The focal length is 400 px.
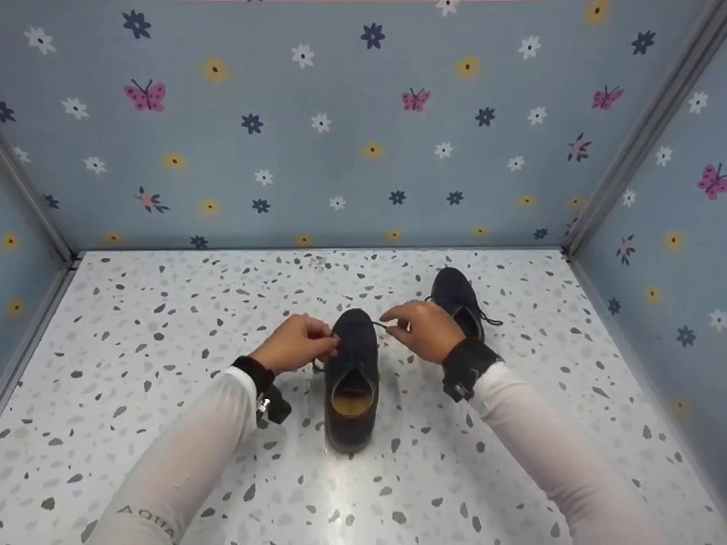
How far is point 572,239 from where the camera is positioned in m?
1.010

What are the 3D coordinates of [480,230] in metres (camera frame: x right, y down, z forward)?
(0.285, -0.102, 0.977)

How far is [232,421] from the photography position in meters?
0.476

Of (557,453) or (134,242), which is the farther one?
(134,242)

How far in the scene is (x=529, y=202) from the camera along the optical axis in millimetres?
929

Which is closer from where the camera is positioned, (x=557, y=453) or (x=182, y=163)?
(x=557, y=453)

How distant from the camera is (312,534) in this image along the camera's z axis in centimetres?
54.6

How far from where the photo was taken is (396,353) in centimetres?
75.4

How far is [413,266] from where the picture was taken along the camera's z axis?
91.3 centimetres

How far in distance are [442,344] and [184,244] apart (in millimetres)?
651

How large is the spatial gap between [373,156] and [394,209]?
0.464ft

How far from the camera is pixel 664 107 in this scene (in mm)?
758

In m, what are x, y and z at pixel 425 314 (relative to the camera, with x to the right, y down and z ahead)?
(0.091, 0.062, 0.586)

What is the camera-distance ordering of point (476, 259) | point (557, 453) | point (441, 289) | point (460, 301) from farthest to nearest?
point (476, 259) > point (441, 289) > point (460, 301) > point (557, 453)

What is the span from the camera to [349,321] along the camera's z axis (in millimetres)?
755

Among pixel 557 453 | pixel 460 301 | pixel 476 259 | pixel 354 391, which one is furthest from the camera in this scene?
pixel 476 259

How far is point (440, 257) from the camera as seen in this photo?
0.946 m

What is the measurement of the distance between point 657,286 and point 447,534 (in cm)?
63.5

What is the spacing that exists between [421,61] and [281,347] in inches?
20.77

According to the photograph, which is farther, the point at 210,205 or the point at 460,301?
the point at 210,205

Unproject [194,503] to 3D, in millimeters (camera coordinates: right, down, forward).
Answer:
(-179, 245, 420)

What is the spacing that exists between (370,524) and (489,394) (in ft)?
0.834

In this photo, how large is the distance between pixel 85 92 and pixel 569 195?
3.225ft
